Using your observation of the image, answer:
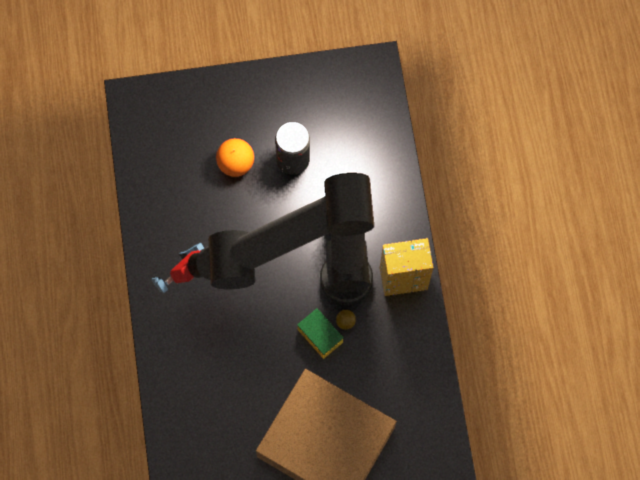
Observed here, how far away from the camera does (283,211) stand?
3300mm

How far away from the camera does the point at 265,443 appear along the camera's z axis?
3.06 metres

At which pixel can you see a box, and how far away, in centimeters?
(406, 267), 308.7 centimeters

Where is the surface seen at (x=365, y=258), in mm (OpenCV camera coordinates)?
(96, 39, 3121)

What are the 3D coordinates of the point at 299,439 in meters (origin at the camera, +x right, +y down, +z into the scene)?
(-0.042, 0.413, 3.063)

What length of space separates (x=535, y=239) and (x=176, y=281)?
128.6cm

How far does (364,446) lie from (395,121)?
767 mm

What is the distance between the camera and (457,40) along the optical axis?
413.4 centimetres

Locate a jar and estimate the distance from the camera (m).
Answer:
(292,148), 3.199 m

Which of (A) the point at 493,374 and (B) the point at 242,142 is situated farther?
(A) the point at 493,374

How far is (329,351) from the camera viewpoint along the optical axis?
10.421 ft

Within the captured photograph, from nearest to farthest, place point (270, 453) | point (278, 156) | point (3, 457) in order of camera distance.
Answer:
point (270, 453), point (278, 156), point (3, 457)

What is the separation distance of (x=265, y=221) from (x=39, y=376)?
90.4cm

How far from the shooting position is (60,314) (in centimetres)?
388.5

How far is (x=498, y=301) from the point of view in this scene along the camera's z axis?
153.66 inches

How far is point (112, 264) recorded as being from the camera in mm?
3928

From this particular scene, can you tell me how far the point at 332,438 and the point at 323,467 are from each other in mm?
63

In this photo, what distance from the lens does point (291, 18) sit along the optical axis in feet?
13.62

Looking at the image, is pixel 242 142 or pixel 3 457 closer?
pixel 242 142
